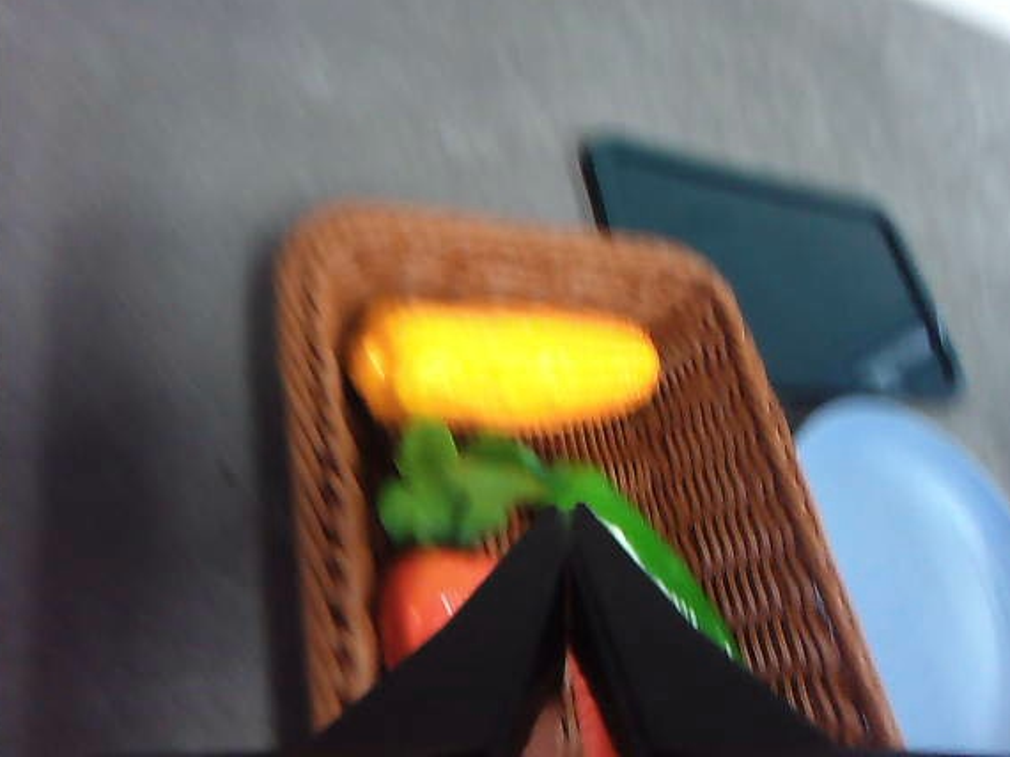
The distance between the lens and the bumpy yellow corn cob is 10.7 in.
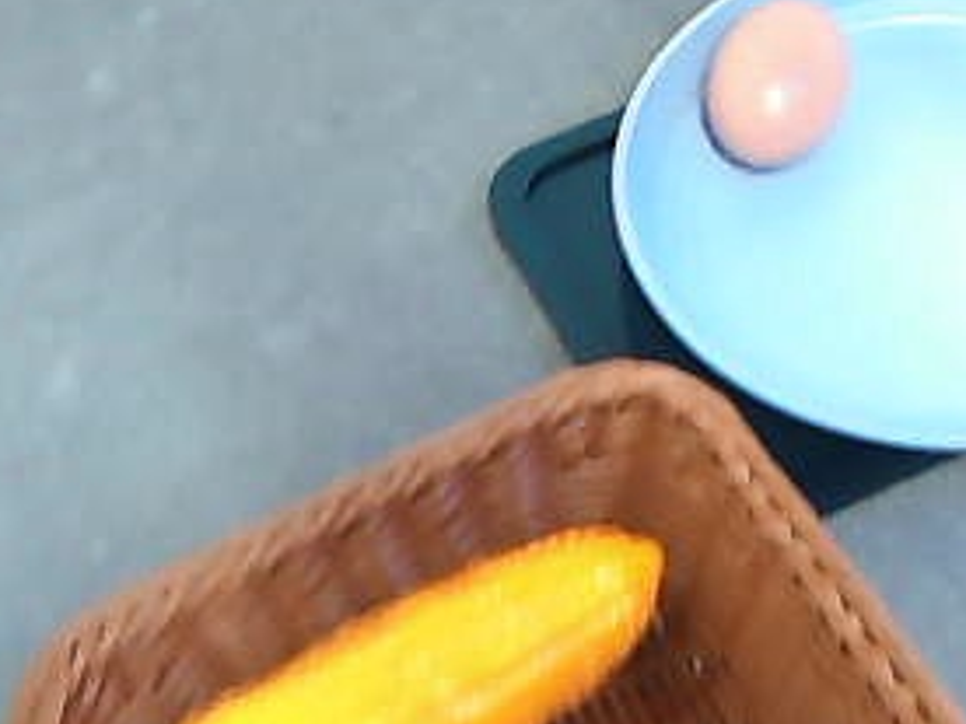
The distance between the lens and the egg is 19.9 in.
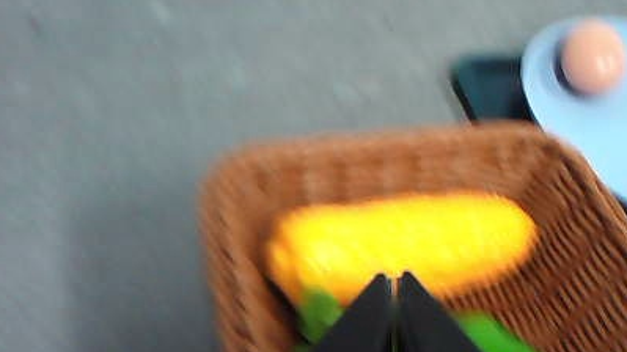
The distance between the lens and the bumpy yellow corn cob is 13.0 in.
